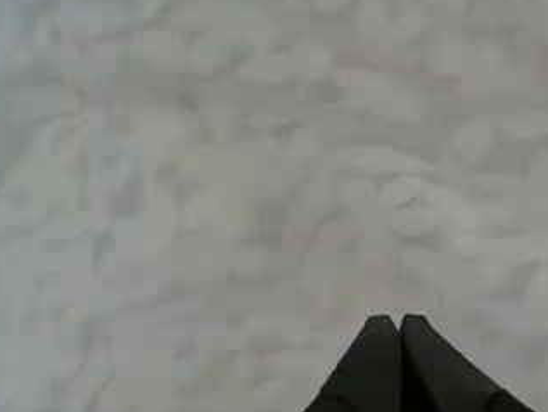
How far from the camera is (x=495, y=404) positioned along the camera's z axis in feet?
0.21

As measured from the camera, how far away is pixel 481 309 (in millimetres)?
190

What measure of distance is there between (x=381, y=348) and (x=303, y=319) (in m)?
0.12

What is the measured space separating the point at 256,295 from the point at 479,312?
0.08 m

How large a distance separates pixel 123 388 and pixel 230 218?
75 mm

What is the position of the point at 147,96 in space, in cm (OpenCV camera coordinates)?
(-4.4, -3.8, 20.8)

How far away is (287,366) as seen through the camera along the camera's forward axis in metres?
0.20

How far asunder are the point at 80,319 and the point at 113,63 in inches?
3.66

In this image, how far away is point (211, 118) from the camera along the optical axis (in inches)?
8.04

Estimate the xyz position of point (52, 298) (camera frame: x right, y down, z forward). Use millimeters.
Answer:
(-80, 34, 213)

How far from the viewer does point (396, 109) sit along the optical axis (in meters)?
0.19

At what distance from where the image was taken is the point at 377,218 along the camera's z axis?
196 mm

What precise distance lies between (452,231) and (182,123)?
0.10 m

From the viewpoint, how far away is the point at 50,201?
21.3 centimetres

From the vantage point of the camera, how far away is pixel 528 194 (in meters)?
0.19

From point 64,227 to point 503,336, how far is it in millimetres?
164

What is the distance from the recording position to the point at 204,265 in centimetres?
20.5

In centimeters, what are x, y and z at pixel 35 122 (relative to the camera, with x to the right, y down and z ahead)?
(-8.4, -2.9, 21.4)
